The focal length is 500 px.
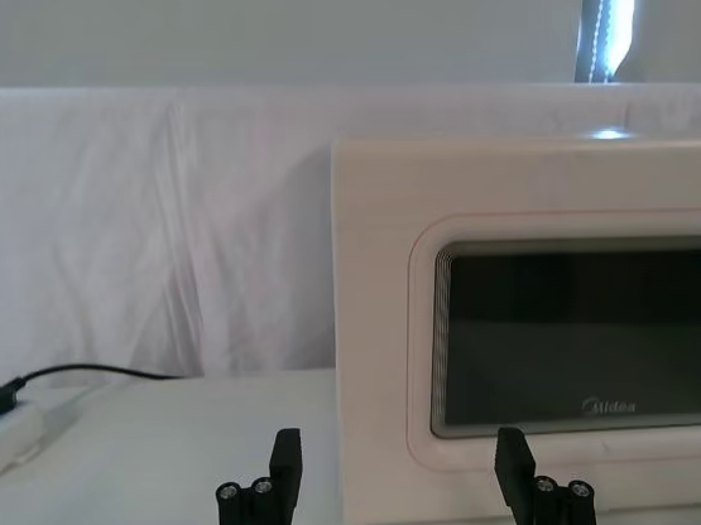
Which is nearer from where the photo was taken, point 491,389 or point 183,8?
point 491,389

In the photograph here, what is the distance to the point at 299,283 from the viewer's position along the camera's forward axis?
0.60 meters

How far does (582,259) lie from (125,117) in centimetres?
47.9

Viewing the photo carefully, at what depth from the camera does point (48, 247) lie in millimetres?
561

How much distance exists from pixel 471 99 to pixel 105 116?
0.40m

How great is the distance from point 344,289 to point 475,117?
385 millimetres

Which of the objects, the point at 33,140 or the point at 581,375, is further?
the point at 33,140

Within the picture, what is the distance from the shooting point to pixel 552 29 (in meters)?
0.79

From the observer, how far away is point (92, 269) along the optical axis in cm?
57.2

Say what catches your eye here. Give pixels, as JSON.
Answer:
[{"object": "black cable", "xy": [86, 367]}]

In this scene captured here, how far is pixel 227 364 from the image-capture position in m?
0.62

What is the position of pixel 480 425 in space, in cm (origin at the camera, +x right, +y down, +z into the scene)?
(7.9, 10.0, 29.9)

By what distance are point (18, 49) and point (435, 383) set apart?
0.75 metres

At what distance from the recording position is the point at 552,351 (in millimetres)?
288

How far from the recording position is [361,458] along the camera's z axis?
11.69 inches

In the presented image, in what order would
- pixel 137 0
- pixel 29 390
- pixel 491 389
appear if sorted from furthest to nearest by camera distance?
1. pixel 137 0
2. pixel 29 390
3. pixel 491 389

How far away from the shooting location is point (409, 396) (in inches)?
11.31

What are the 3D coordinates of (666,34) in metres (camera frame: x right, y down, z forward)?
(0.518, -0.375, 0.801)
